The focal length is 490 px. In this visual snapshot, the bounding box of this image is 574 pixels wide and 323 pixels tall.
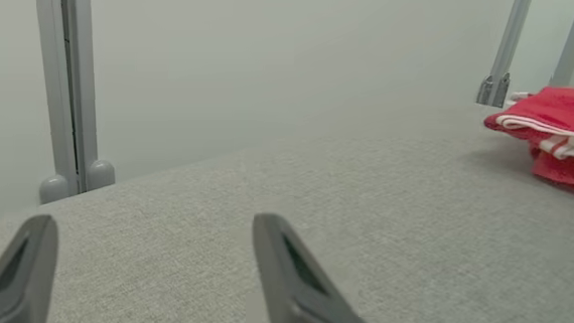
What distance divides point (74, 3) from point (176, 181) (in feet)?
1.07

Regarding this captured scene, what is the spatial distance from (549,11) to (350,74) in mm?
516

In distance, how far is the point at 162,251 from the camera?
0.28 metres

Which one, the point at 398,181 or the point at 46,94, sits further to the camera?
the point at 46,94

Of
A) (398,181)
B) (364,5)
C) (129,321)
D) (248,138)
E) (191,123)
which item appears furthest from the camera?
(364,5)

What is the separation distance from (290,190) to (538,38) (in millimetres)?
1049

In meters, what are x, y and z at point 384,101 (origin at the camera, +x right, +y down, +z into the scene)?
(0.188, -0.121, 1.072)

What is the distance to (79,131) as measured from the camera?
62.1 centimetres

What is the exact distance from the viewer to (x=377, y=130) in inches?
20.31

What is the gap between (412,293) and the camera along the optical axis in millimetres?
273

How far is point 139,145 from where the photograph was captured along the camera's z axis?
69.8 centimetres

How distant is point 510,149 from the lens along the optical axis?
1.631ft

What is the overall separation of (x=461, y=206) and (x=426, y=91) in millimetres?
825

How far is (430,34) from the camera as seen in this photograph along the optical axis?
3.575ft

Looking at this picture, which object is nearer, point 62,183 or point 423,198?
point 423,198

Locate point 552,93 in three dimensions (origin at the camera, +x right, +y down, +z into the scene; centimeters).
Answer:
(20.9, -5.4, 45.5)

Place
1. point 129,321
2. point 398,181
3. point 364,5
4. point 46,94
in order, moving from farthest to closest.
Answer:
point 364,5 → point 46,94 → point 398,181 → point 129,321

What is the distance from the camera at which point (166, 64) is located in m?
0.68

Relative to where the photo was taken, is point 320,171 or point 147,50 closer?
point 320,171

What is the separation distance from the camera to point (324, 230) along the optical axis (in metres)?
0.32

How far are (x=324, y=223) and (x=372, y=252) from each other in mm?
37

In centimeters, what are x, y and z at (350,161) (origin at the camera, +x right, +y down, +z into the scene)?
(5.1, 0.0, 43.4)

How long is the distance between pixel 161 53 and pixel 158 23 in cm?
4.2
